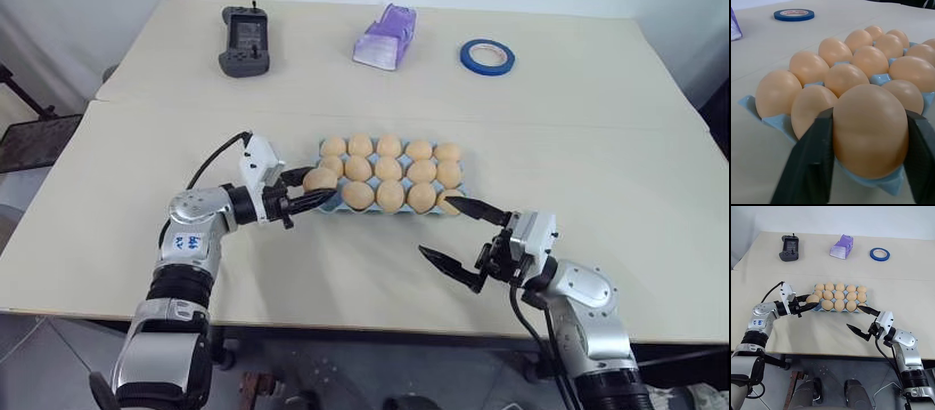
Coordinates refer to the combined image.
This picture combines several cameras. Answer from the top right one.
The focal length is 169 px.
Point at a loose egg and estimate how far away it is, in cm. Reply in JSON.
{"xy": [869, 127], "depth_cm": 7.4}
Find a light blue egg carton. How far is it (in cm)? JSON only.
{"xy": [773, 121], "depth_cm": 12.2}
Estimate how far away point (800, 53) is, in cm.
16.3
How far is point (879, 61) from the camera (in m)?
0.17
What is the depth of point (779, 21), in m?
0.46
